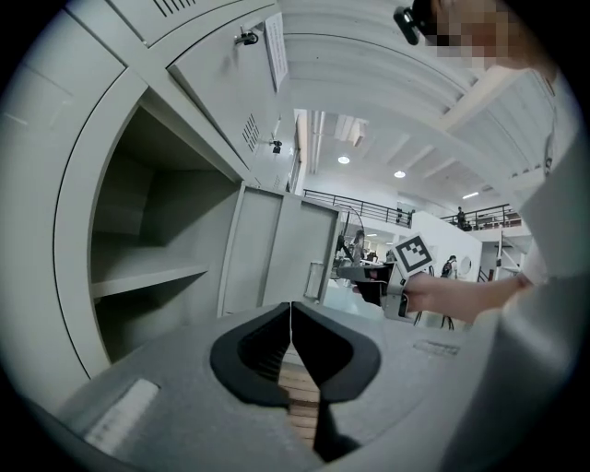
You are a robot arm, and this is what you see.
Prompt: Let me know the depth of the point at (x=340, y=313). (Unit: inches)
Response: 3.3

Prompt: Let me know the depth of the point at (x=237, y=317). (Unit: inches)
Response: 3.0

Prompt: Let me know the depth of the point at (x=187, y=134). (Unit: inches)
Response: 5.3

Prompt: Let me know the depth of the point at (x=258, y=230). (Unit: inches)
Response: 12.2

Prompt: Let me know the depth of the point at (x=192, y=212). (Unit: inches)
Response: 12.5

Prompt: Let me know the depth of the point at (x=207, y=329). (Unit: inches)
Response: 2.4

